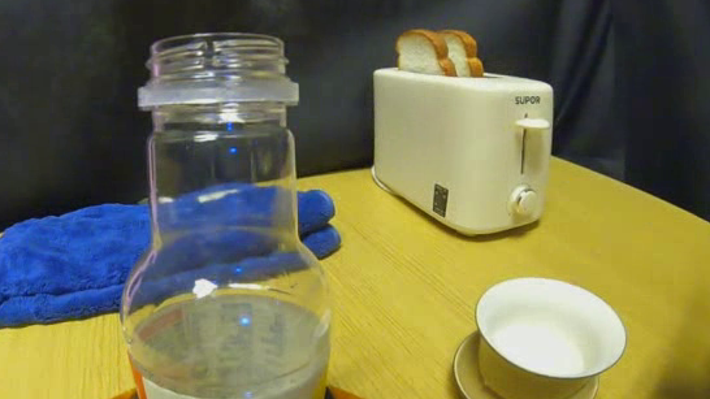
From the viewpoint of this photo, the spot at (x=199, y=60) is 7.9 centimetres away.
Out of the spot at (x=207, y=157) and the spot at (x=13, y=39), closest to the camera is the spot at (x=207, y=157).
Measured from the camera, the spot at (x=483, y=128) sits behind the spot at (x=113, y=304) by 8.8 centimetres.
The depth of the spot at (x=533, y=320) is 21.4 centimetres.
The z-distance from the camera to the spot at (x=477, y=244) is 38.3 centimetres.
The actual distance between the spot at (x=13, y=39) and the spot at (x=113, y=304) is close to 33.8 centimetres.
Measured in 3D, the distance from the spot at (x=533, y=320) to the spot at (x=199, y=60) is 22.1 centimetres.
